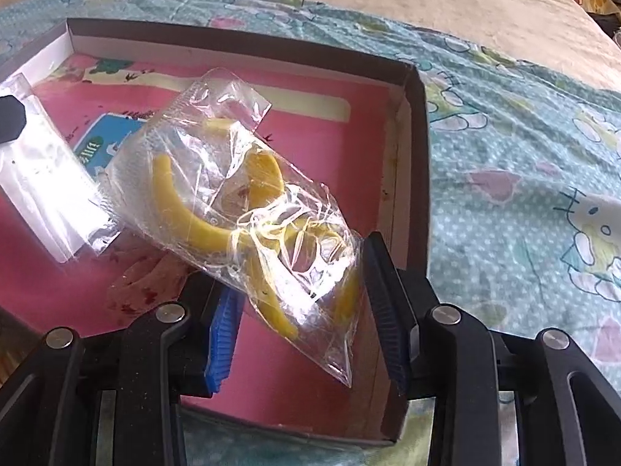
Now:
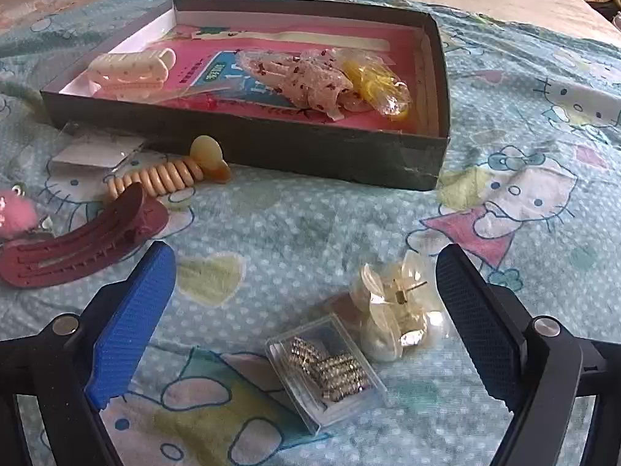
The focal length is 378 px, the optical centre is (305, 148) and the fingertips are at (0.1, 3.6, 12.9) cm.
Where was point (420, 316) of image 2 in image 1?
out of view
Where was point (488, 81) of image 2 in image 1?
[492, 198]
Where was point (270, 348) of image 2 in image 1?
out of view
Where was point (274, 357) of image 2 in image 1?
out of view
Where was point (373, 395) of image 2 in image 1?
out of view
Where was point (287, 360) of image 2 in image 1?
out of view
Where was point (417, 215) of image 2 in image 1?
out of view
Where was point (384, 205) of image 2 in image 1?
out of view
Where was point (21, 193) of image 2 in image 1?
out of view
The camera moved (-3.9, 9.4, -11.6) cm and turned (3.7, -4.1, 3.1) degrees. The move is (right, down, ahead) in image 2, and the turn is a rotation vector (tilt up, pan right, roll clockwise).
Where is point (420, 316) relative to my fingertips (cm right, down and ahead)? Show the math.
Same point in image 1: out of view, so can't triangulate
Estimated depth: about 13.9 cm
Right of the camera: about 4.7 cm
Down from the camera: about 6.9 cm
From the fingertips = (right, down, depth) - fingertips = (4.7, 6.9, 13.9) - (0.1, 3.6, 12.9) = (4.6, 3.3, 1.0) cm
Would closing now pinch that exact spot? no
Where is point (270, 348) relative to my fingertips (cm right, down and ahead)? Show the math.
Same point in image 1: out of view, so can't triangulate
Estimated depth: about 13.6 cm
Right of the camera: about -1.4 cm
Down from the camera: about 8.0 cm
From the fingertips = (right, down, depth) - fingertips = (-1.4, 8.0, 13.6) - (0.1, 3.6, 12.9) = (-1.5, 4.4, 0.7) cm
Would closing now pinch that exact spot? no
